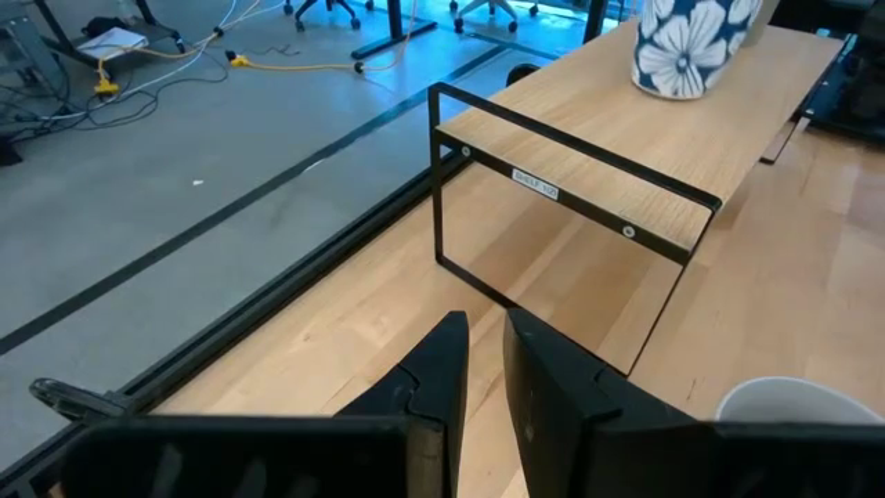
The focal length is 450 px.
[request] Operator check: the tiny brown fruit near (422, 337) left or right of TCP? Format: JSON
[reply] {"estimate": null}
[request] Where in the image can you see a mug? Format: JSON
[reply] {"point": [690, 44]}
